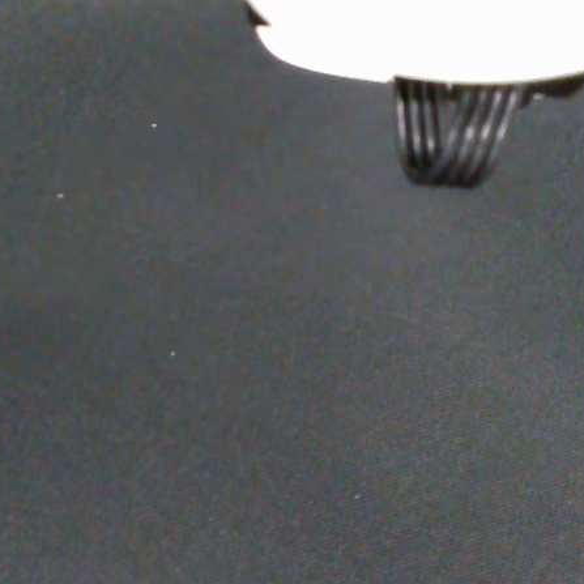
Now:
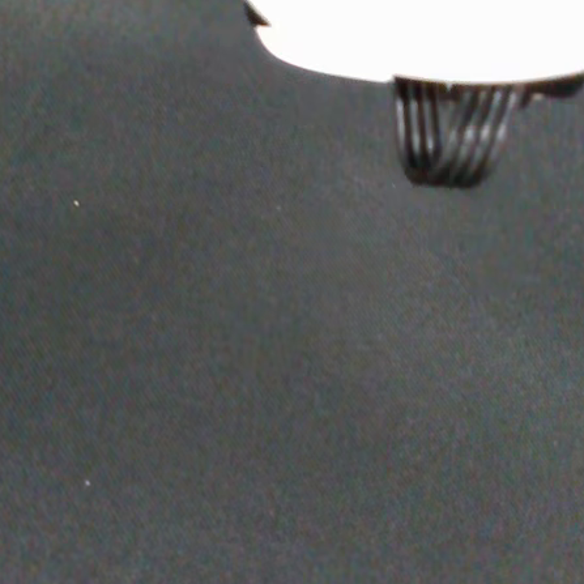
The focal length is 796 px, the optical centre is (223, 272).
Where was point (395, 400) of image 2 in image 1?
[436, 290]
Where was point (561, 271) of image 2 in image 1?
[582, 179]
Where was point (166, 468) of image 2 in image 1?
[239, 345]
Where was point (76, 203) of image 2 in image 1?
[153, 127]
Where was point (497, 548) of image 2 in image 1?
[530, 413]
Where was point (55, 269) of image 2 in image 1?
[138, 182]
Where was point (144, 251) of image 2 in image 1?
[213, 167]
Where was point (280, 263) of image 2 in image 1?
[331, 175]
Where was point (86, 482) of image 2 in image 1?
[172, 356]
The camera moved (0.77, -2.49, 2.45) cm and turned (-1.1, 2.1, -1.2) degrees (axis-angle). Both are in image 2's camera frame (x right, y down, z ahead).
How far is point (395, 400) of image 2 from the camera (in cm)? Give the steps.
In image 1: (436, 290)
Lens distortion: small
Without the rotation = (436, 290) rotated by (1.1, -2.1, 1.2) degrees = (405, 279)
Shift in y = 279 - 400 = -121 px
Pixels from centre = 279 - 272 = 7 px
Depth = (focal length * move down - pixels from centre * move ahead) / shift = (796 * (-2.49) - 7 * 2.45) / (-121) = (-1982.04 - 17.15) / (-121) = -1999.19 / (-121) = 16.5 cm
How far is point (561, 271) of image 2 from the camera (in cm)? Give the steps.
In image 1: (582, 179)
Lens distortion: small
Without the rotation = (582, 179) rotated by (1.1, -2.1, 1.2) degrees = (550, 172)
Shift in y = 172 - 271 = -99 px
Pixels from centre = 172 - 272 = -100 px
Depth = (focal length * move down - pixels from centre * move ahead) / shift = (796 * (-2.49) - (-100) * 2.45) / (-99) = (-1982.04 - (-245)) / (-99) = -1737.04 / (-99) = 17.5 cm
